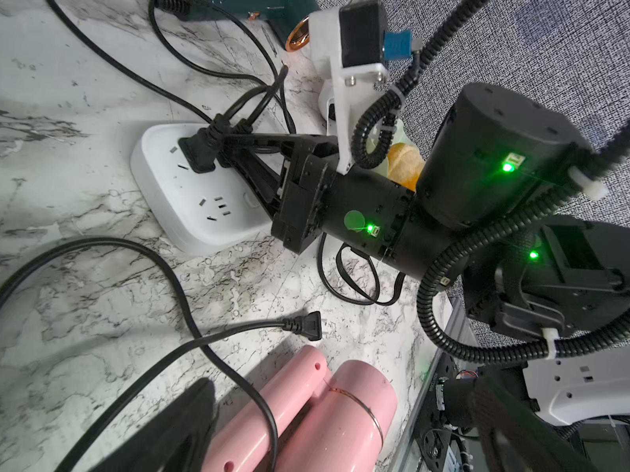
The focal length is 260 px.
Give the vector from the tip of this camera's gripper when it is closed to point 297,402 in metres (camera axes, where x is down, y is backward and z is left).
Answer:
(0.070, -0.112, 0.022)

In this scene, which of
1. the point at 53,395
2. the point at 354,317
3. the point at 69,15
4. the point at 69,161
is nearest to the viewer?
the point at 53,395

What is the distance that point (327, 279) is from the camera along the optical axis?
12.75 inches

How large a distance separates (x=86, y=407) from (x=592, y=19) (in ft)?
2.65

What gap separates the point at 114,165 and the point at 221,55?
194 millimetres

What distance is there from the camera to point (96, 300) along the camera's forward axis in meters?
0.17

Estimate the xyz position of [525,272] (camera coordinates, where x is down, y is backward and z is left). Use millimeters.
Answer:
(19, -136, -117)

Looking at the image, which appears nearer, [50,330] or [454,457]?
[50,330]

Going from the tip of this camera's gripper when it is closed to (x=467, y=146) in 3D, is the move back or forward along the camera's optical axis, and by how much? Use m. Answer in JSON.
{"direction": "forward", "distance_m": 0.019}

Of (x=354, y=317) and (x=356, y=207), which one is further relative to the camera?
(x=354, y=317)

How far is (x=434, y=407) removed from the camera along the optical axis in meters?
0.37

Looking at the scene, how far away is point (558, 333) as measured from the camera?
0.13 metres

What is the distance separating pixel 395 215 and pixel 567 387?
1.010 ft

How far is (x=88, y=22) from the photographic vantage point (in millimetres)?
227

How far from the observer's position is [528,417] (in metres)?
0.06

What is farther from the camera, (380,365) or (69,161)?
(380,365)

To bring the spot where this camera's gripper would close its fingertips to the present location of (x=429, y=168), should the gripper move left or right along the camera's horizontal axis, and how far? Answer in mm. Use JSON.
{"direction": "right", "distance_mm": 50}

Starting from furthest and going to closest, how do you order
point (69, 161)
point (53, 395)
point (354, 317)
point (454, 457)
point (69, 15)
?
point (454, 457) > point (354, 317) > point (69, 15) > point (69, 161) > point (53, 395)

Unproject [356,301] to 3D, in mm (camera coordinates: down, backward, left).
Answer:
(81, -340, -56)

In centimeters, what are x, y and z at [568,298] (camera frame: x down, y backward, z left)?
(3.2, -13.2, -14.0)

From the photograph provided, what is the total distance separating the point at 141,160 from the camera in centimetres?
19.8

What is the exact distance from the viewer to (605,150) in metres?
0.10

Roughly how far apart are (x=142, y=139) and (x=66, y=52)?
8.3 centimetres

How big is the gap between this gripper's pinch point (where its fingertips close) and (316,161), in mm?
116

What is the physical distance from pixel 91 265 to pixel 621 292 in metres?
0.30

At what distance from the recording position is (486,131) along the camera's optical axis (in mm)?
106
